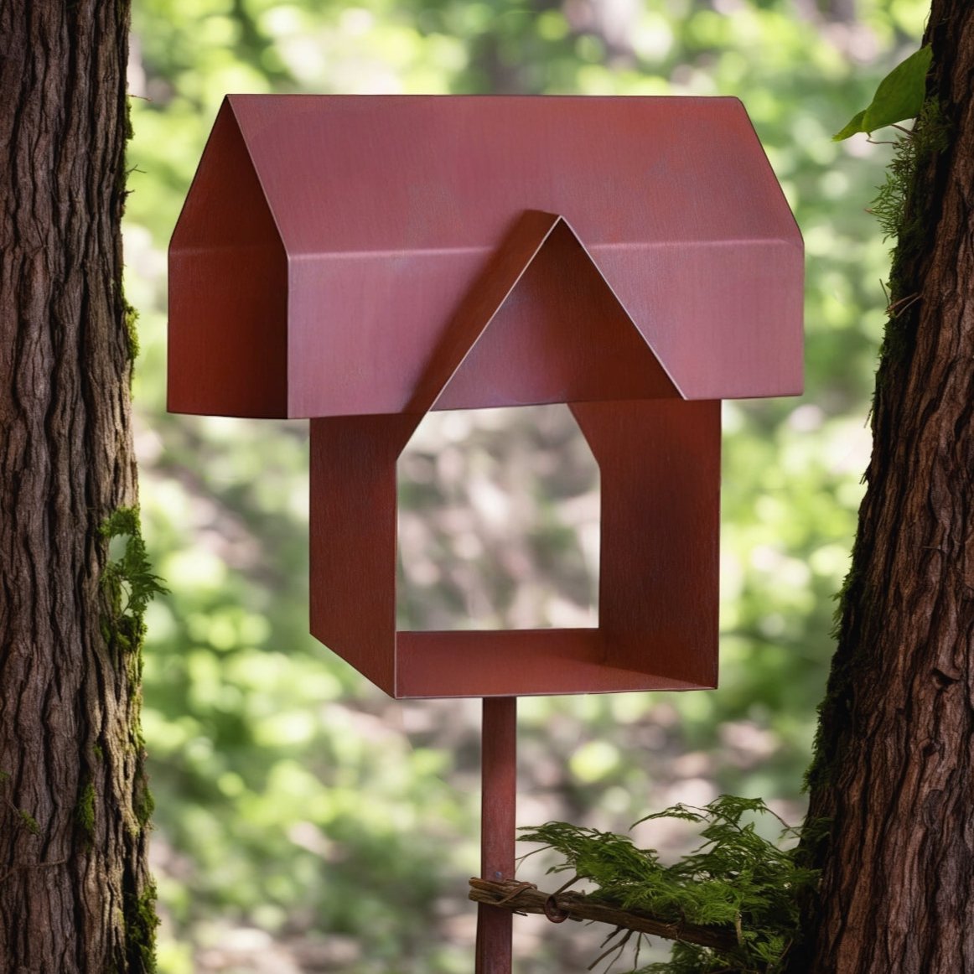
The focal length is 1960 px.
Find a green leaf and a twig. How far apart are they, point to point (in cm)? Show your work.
Green leaf: at (894, 96), depth ≈ 82.7 cm
Twig: at (597, 914), depth ≈ 86.8 cm
Gap across the image ≈ 37.5 cm
Depth gap = 86.8 - 82.7 = 4.1 cm
Distance = √(gap across the image² + depth gap²) = √(37.5² + 4.1²) = 37.7 cm
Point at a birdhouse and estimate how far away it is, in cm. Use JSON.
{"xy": [494, 319], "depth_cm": 81.9}
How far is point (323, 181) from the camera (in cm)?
78.4
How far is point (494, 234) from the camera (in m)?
0.796
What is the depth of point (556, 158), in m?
0.817
